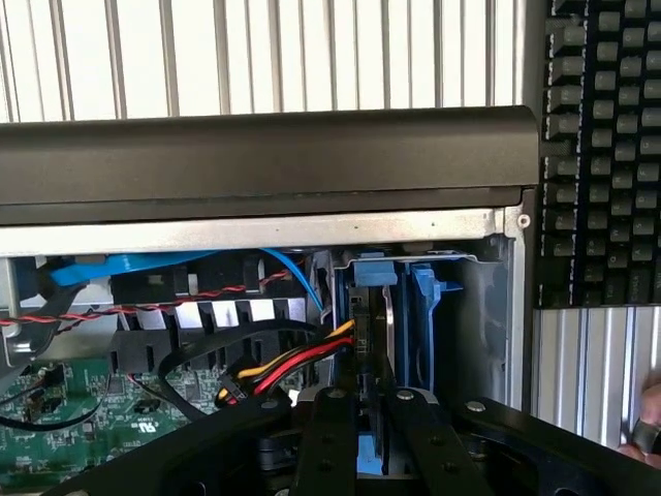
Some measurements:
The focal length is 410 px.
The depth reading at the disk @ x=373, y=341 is 17 centimetres.
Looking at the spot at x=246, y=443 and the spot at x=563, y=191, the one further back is the spot at x=563, y=191.
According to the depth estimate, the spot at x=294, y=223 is 15 centimetres from the camera.
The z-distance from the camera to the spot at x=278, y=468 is 10 centimetres.
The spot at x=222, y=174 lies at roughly 14 centimetres from the camera.
